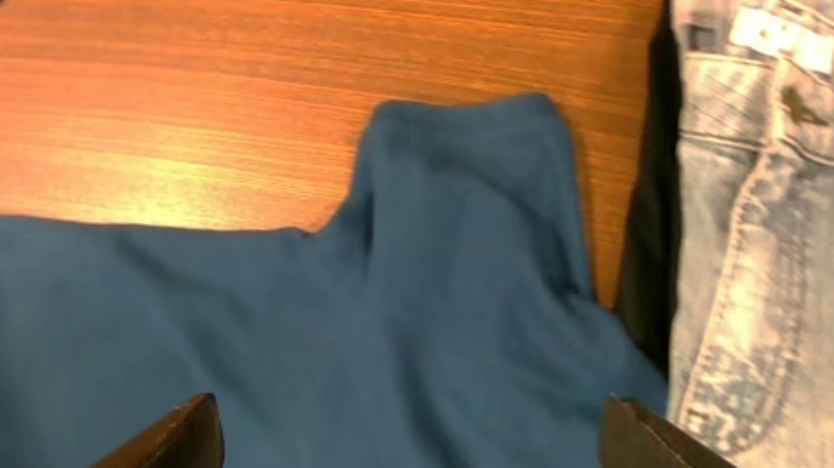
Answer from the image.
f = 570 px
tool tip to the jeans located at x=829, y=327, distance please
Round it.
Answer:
about 22 cm
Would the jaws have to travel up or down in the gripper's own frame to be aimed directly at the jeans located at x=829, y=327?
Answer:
down
